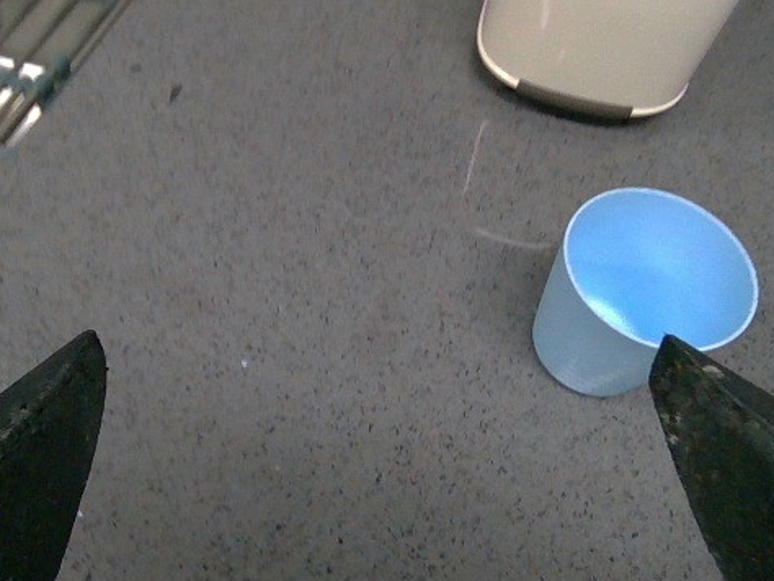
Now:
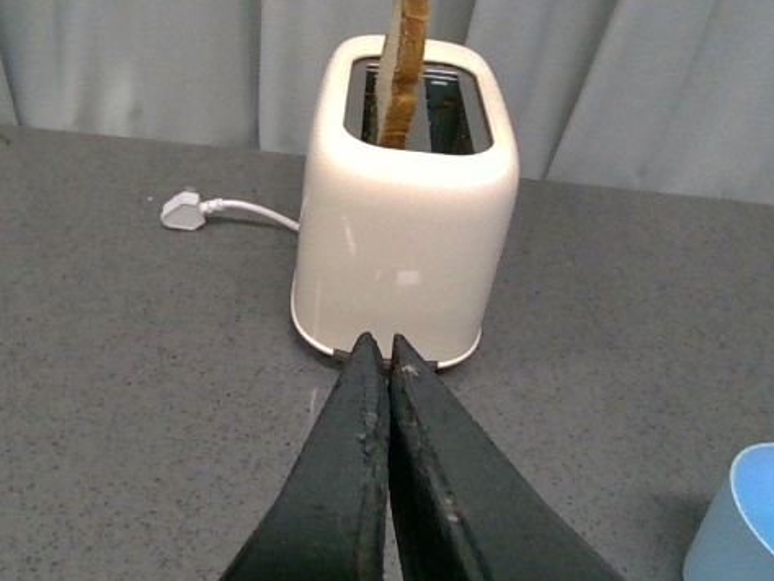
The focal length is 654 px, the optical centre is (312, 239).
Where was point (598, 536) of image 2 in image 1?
[772, 302]
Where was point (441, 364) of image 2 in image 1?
[636, 112]
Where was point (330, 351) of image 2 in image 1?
[514, 82]
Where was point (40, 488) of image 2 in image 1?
[221, 170]
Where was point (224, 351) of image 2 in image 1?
[401, 72]
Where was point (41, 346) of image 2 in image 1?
[222, 46]
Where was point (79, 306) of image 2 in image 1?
[258, 12]
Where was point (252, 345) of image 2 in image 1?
[430, 69]
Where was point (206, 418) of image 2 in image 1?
[379, 132]
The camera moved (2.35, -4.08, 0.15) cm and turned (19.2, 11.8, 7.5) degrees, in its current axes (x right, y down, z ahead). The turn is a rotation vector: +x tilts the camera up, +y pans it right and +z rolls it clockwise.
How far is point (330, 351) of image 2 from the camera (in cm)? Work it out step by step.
In image 1: (514, 82)
Lens distortion: small
Without the rotation = (514, 82) rotated by (-19.2, -11.8, -7.5) degrees = (363, 291)
Shift in y = 291 - 351 = -60 px
Pixels from centre = 291 - 239 = 52 px
Depth = (focal length · move down - pixels from centre · move ahead) / shift = (654 · (-4.08) - 52 · 0.15) / (-60) = (-2668.32 - 7.8) / (-60) = -2676.12 / (-60) = 44.6 cm
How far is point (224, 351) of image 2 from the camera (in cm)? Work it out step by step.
In image 1: (401, 72)
Lens distortion: small
Without the rotation = (401, 72) rotated by (-19.2, -11.8, -7.5) degrees = (257, 294)
Shift in y = 294 - 351 = -57 px
Pixels from centre = 294 - 239 = 55 px
Depth = (focal length · move down - pixels from centre · move ahead) / shift = (654 · (-4.08) - 55 · 0.15) / (-57) = (-2668.32 - 8.25) / (-57) = -2676.57 / (-57) = 47.0 cm
